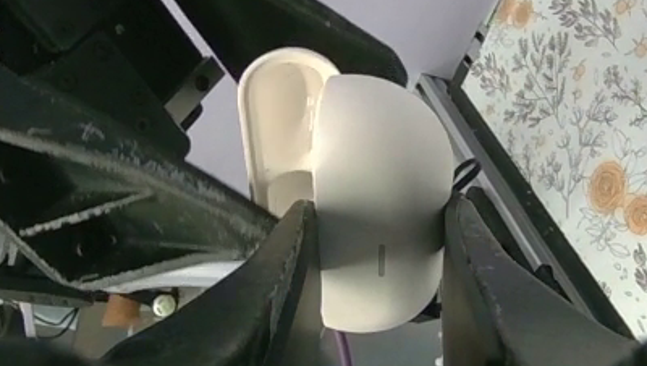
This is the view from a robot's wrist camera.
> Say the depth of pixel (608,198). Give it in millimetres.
498 mm
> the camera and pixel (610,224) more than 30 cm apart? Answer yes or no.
Yes
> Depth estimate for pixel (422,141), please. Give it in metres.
0.131 m
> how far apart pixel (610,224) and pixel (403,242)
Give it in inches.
15.9 in
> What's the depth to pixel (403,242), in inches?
5.4 in
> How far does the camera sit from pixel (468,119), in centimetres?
70.8 cm
